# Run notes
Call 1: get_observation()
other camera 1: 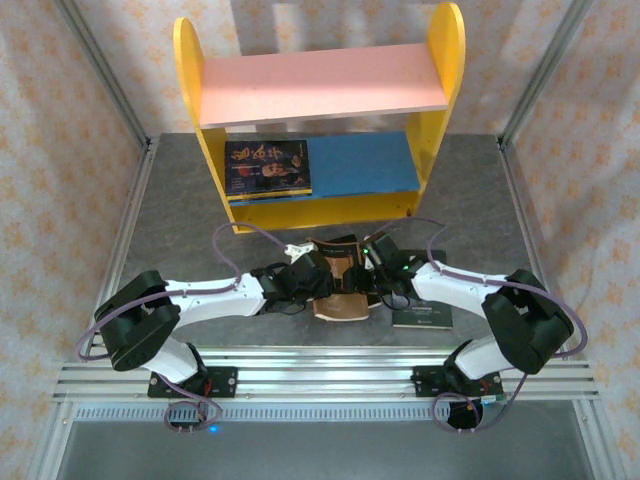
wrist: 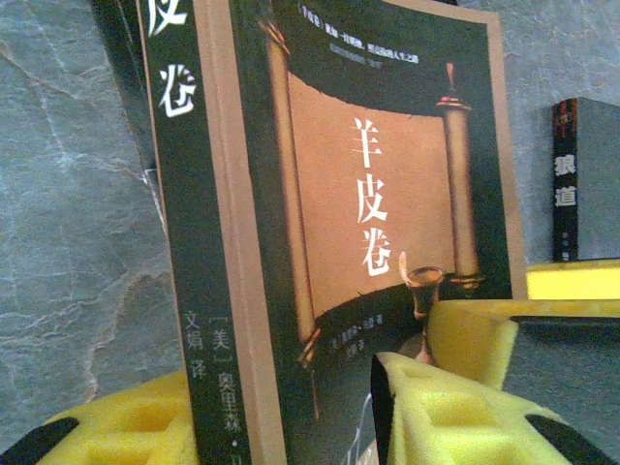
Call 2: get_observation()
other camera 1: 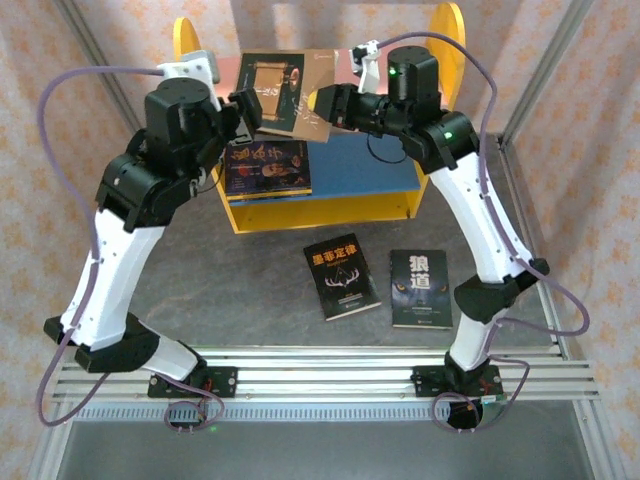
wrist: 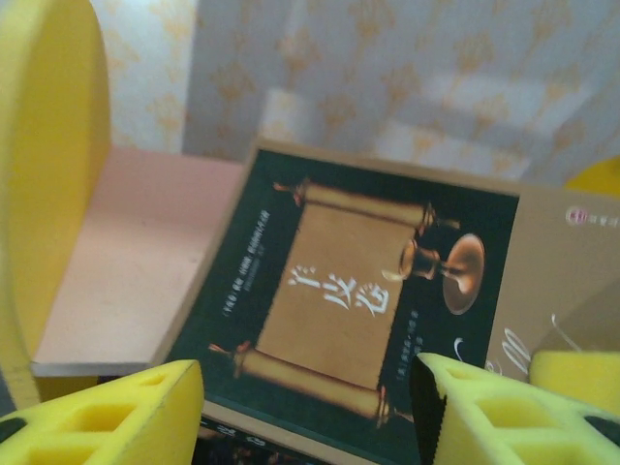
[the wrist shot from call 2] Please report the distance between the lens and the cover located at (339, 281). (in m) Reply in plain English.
Looking through the camera, the cover located at (339, 281) is about 0.192 metres away.
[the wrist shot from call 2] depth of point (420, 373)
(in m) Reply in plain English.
Along the camera's viewing axis, point (420, 373) is 0.084 metres out.
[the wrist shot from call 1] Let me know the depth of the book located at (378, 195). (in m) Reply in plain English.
The depth of the book located at (378, 195) is 0.124 metres.
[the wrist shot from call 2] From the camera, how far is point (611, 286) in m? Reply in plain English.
The distance between the lens and point (611, 286) is 0.167 metres.
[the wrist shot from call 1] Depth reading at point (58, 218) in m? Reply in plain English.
The z-distance from the camera to point (58, 218) is 0.114 metres.
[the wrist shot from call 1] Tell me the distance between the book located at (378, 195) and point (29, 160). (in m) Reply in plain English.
Going straight from the book located at (378, 195) to point (29, 160) covers 0.106 metres.
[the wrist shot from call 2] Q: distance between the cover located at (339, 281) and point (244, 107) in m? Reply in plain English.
Straight-line distance, the cover located at (339, 281) to point (244, 107): 0.382 metres.
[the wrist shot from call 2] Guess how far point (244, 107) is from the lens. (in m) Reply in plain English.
The range from the camera to point (244, 107) is 0.507 metres.
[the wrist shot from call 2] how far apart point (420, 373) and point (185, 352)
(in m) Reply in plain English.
The distance of point (420, 373) from point (185, 352) is about 0.128 metres.
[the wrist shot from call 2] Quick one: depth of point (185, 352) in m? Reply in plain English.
Point (185, 352) has a depth from the camera of 0.179 metres.
